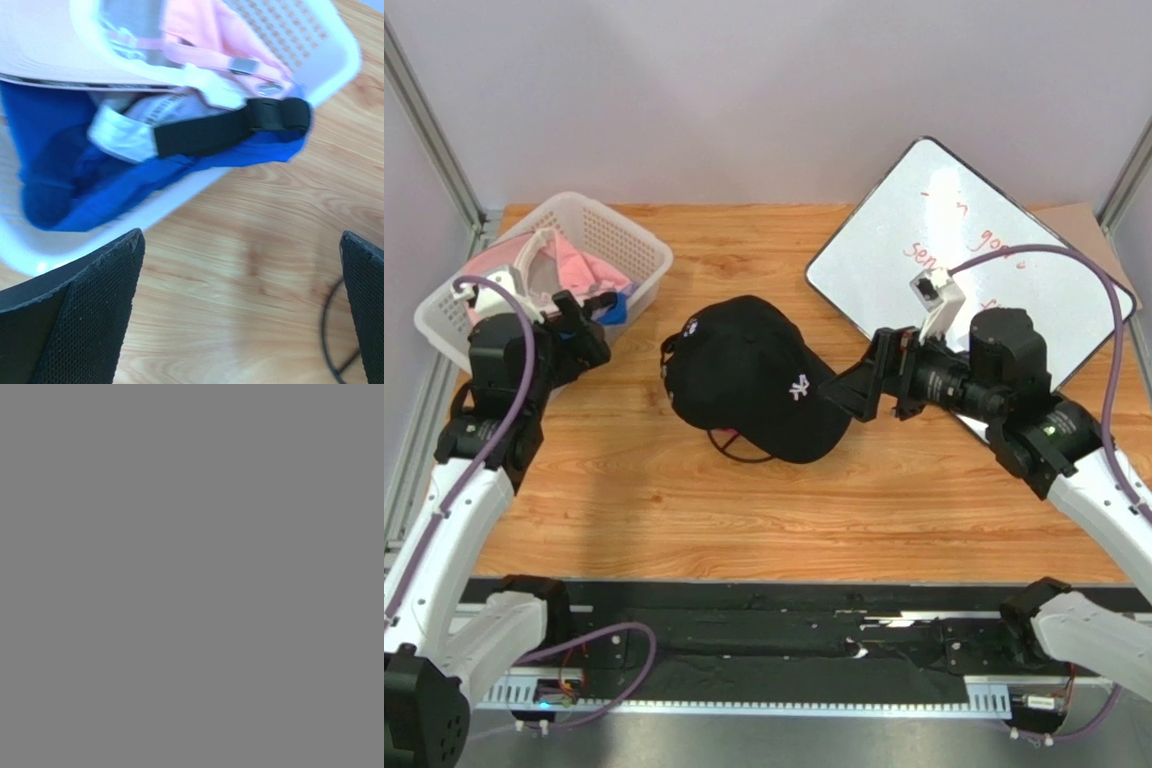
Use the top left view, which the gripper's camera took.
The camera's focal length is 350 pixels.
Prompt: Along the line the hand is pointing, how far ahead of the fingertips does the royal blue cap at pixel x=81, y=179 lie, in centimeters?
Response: 8.9 centimeters

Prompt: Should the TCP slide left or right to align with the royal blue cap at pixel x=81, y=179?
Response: Left

